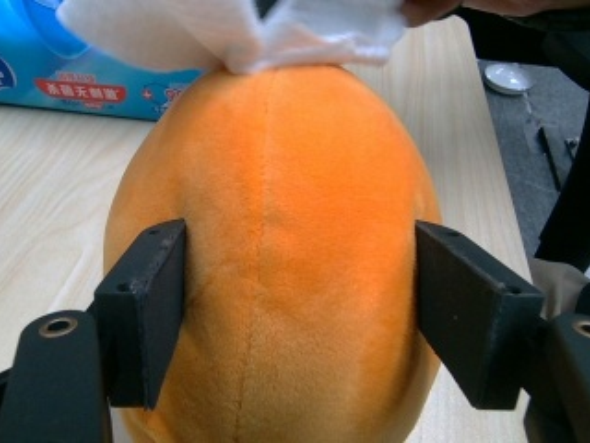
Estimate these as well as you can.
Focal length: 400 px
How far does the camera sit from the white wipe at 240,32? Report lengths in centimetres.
10.0 centimetres
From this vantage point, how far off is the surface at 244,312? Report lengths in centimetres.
7.7 centimetres
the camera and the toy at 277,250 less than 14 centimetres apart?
yes
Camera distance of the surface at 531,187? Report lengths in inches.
46.8 inches
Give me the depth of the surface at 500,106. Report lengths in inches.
56.2 inches
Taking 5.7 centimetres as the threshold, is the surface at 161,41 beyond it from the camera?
yes
